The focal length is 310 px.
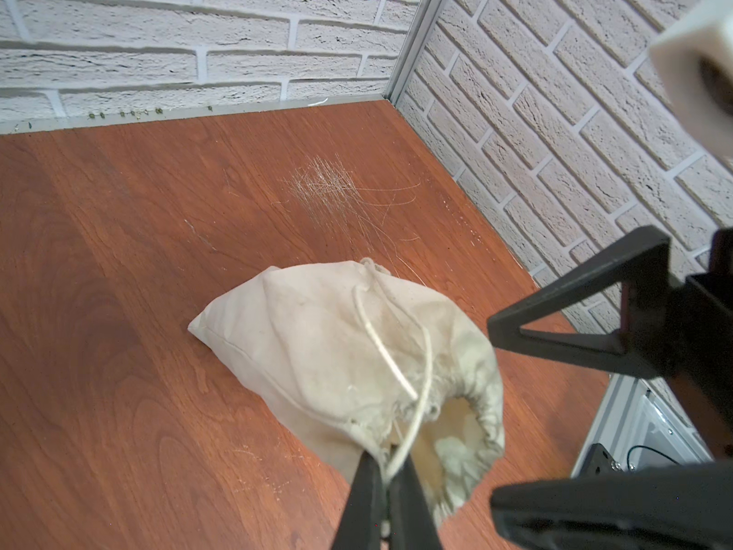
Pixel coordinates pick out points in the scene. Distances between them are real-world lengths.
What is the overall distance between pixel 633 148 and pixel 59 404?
74.5cm

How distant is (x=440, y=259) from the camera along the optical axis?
0.51 metres

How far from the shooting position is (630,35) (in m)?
0.42

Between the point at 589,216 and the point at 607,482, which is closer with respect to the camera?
the point at 607,482

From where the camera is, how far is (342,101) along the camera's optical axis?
0.65 meters

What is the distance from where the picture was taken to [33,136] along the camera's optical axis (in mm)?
376

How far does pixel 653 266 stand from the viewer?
0.12 meters

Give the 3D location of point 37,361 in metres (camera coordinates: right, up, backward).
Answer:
(-0.280, -0.069, -0.282)

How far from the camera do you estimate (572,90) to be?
1.588 feet

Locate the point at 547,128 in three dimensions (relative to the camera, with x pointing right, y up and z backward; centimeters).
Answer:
(31.9, 24.0, -52.8)

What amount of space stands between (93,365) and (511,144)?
674mm

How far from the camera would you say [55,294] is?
310 mm

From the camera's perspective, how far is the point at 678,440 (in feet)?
1.68

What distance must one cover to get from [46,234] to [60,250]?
2.2cm

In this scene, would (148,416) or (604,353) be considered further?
(148,416)

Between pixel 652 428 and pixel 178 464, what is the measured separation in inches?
27.88

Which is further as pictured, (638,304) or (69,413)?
(69,413)
